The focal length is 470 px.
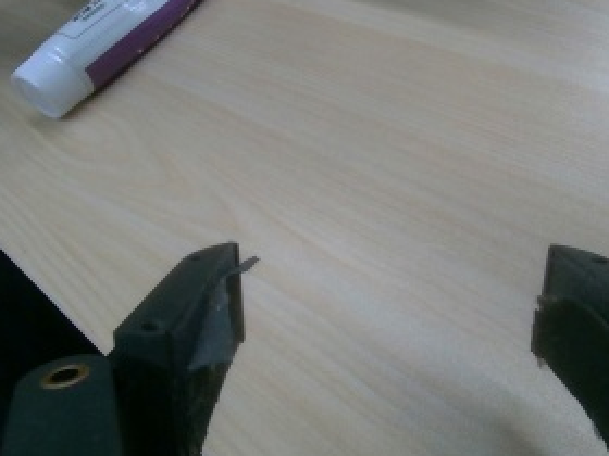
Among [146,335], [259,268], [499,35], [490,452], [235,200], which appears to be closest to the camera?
[146,335]

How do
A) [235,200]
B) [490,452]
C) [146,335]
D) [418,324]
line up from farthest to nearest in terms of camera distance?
[235,200] > [418,324] > [490,452] > [146,335]

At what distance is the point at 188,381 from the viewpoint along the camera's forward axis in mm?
72

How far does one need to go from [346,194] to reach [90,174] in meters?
0.123

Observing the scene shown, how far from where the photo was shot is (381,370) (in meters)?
0.139

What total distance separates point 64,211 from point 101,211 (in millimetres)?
19

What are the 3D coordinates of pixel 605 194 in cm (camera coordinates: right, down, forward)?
(10.3, -1.2, 15.3)

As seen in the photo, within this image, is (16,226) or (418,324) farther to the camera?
(16,226)

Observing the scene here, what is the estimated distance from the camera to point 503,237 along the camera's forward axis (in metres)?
0.154

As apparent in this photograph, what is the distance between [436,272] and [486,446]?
5.5 cm

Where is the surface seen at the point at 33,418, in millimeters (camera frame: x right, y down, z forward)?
(-32, 23, 59)

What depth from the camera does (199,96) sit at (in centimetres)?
24.1

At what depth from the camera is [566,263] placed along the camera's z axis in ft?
0.272

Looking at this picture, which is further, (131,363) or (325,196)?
(325,196)

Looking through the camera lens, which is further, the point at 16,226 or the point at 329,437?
the point at 16,226

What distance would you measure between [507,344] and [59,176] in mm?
206

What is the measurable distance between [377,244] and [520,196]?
5.4 cm

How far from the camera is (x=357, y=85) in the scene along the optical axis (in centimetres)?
21.7

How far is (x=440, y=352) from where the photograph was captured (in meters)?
0.137

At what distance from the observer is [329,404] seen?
137 mm

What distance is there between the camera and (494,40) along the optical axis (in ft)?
0.698

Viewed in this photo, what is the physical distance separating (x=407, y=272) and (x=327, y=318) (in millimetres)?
31

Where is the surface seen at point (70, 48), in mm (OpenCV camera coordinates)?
(-115, -89, 247)
